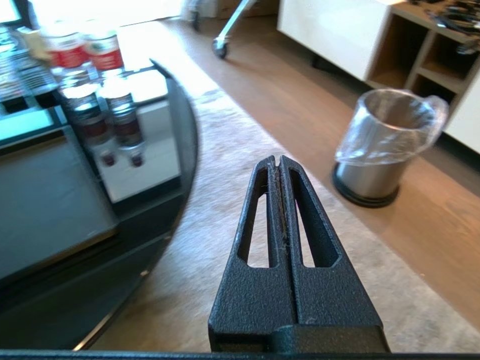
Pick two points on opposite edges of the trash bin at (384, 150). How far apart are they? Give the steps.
True span ≈ 36.2 cm
Edge pixels: (361, 205), (410, 92)
Span in pixels = √((410 - 361)² + (205 - 92)²) = 123 px
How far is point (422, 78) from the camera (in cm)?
117.7
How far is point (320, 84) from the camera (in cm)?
154.4
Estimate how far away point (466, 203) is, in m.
1.070
